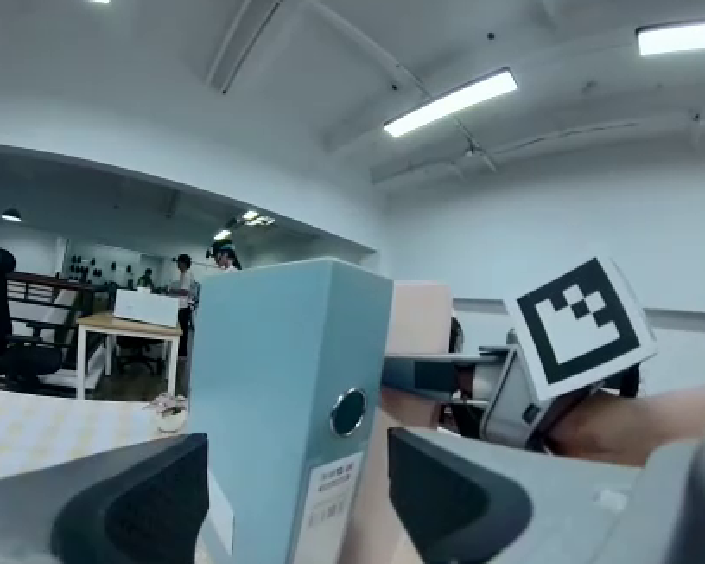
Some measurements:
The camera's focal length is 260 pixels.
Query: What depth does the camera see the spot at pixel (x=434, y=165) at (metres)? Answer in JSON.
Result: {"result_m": 3.13}
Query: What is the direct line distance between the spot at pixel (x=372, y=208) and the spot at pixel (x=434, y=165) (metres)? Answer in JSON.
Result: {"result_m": 1.08}
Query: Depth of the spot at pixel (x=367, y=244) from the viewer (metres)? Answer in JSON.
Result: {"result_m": 3.73}
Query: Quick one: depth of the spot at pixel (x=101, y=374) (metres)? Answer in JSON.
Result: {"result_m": 1.74}
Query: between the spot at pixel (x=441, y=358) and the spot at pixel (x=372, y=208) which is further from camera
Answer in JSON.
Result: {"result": "spot at pixel (x=372, y=208)"}
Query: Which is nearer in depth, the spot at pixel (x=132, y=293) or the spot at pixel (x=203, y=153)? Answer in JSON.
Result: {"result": "spot at pixel (x=132, y=293)"}
